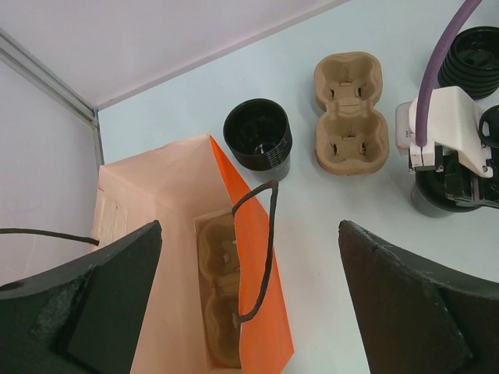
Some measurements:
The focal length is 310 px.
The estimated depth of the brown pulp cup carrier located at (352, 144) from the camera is 494 millimetres.
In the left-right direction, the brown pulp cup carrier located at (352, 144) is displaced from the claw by 166 millimetres right.
